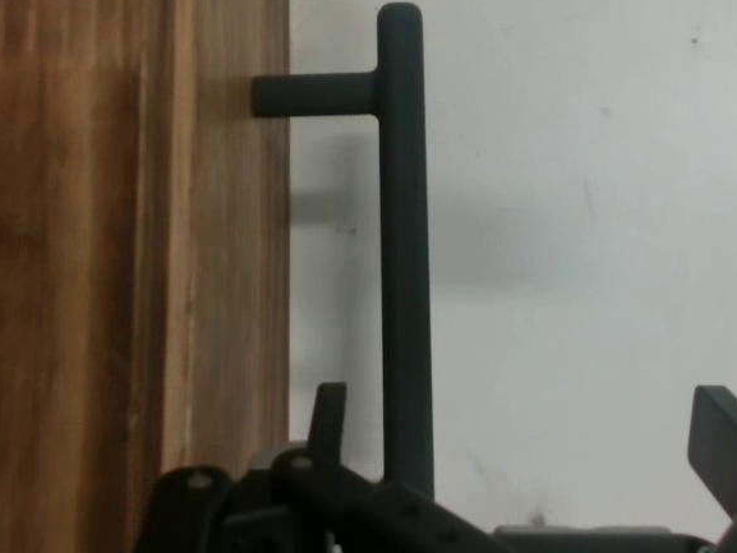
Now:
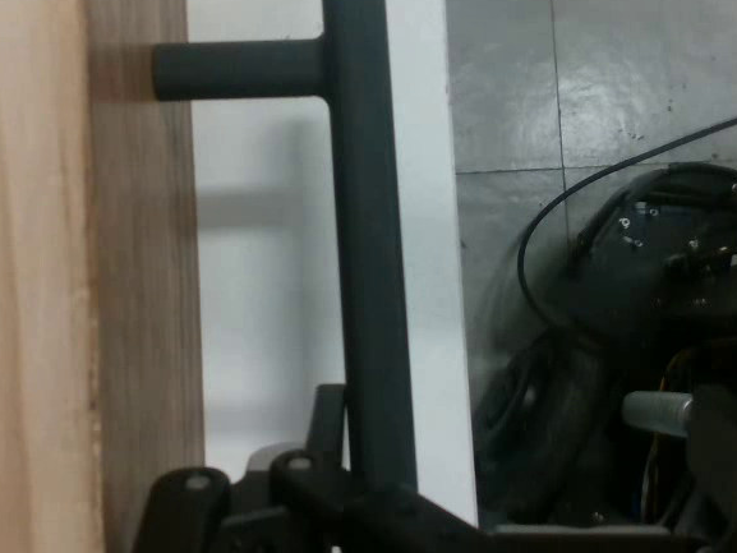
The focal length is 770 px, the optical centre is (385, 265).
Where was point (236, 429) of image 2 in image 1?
out of view
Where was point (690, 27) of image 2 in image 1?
out of view
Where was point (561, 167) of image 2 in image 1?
out of view
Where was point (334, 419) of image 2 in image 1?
on the gripper
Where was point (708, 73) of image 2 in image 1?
out of view
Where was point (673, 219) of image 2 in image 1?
out of view
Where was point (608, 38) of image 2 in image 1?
out of view
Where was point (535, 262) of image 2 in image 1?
out of view
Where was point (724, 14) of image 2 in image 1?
out of view
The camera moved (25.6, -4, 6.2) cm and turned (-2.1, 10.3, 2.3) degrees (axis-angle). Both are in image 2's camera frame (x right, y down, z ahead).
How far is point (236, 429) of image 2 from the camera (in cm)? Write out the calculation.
In image 1: out of view, so can't triangulate
Estimated depth ≈ 25.5 cm
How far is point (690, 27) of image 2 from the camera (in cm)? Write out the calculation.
In image 1: out of view, so can't triangulate
Estimated depth ≈ 84.9 cm
